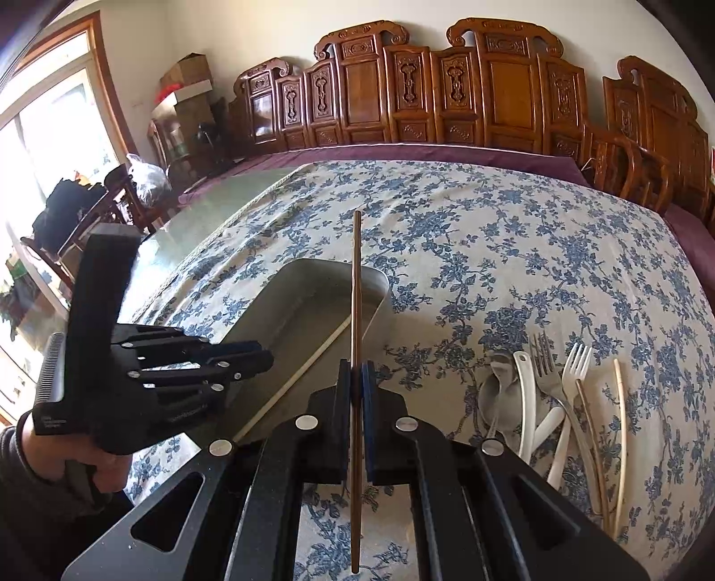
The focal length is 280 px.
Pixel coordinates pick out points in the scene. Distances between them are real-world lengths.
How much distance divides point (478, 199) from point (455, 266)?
0.192 m

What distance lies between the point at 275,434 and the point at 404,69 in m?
1.423

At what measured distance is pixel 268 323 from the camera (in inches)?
11.03

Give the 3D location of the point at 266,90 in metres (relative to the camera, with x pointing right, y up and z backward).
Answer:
(-0.562, 1.325, -1.280)

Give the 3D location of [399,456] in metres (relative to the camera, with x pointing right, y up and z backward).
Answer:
(0.013, -0.045, -0.071)

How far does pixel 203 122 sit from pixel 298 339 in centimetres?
197.5

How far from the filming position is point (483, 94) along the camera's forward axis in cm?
83.5

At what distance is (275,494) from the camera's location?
0.170 feet

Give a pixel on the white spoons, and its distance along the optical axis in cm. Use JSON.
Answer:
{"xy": [527, 402], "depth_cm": 16.6}

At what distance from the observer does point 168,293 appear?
0.410m

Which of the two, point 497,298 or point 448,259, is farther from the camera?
point 448,259

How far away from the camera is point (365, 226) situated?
0.415m

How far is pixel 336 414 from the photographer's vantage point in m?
0.088

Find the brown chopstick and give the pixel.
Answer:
(356, 313)

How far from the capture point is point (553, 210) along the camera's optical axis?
0.367 m

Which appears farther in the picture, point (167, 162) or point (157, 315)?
point (167, 162)

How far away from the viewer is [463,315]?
265 millimetres

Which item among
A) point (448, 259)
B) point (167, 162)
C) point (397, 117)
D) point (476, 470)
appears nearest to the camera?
point (476, 470)

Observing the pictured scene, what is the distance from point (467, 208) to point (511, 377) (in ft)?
0.974
